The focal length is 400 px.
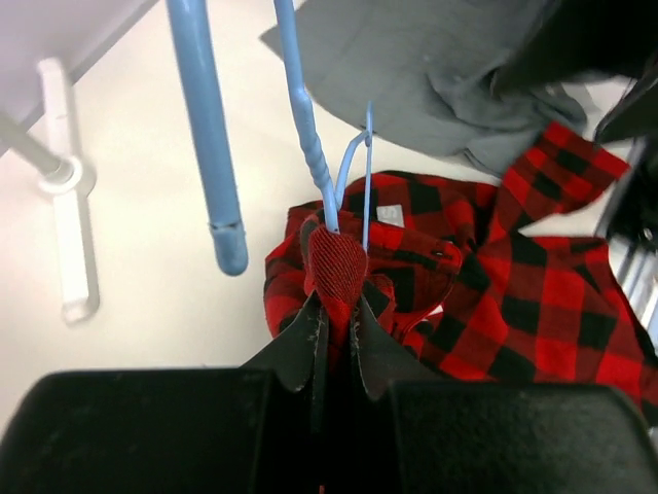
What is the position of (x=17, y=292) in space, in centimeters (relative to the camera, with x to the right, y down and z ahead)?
(-37.7, 5.4, 47.3)

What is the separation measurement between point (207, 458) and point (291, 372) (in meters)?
0.05

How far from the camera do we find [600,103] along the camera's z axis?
537 millimetres

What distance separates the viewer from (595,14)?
0.785ft

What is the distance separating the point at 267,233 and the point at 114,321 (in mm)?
204

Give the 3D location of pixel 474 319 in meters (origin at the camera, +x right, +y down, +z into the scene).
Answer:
(0.152, 0.078, 0.435)

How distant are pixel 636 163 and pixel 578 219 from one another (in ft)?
0.37

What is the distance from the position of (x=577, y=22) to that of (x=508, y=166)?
0.924ft

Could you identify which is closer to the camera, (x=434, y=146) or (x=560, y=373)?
(x=560, y=373)

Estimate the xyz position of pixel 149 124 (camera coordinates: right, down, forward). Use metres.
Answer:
(-0.253, -0.169, 0.546)

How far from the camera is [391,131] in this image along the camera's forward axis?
0.53m

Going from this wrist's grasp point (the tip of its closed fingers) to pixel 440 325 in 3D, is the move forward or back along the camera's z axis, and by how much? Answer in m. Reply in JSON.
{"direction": "forward", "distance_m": 0.296}

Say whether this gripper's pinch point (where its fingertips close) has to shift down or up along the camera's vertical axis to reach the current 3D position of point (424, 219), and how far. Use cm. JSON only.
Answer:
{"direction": "up", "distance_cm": 5.1}

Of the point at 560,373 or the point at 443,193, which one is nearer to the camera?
the point at 560,373

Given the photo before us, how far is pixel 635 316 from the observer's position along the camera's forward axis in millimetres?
449

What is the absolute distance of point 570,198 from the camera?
0.49m

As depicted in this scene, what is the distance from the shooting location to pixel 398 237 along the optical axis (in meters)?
0.32

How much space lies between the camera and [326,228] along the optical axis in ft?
0.41

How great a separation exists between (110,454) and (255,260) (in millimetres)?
459

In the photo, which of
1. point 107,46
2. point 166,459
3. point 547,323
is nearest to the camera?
point 166,459

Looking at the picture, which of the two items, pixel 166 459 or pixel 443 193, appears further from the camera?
pixel 443 193

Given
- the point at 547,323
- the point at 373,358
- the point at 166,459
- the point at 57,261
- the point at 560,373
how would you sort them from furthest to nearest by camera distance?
the point at 57,261
the point at 547,323
the point at 560,373
the point at 373,358
the point at 166,459

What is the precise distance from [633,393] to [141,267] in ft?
1.82

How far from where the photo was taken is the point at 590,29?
24.3cm

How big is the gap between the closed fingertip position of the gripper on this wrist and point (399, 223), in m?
0.32

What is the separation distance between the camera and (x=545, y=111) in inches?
20.76

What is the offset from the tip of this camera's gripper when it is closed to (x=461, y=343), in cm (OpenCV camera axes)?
(13.5, 8.3, 28.1)
